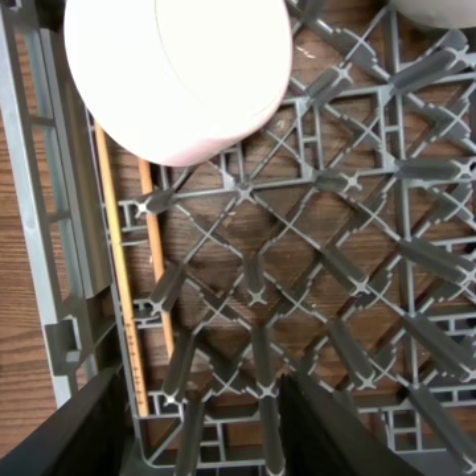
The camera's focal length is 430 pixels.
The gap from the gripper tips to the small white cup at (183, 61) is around 0.137m.
